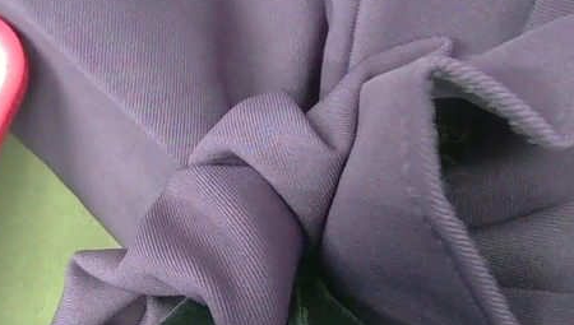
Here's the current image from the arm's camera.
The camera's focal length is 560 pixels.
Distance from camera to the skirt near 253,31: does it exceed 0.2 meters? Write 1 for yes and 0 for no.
0
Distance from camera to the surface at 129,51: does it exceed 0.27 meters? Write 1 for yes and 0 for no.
0
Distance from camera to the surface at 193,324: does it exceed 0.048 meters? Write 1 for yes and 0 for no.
1
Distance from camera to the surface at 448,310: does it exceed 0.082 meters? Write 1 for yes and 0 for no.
1
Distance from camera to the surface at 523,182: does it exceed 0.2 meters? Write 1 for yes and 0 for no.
0
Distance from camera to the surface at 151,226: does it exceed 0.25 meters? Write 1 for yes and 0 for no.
0
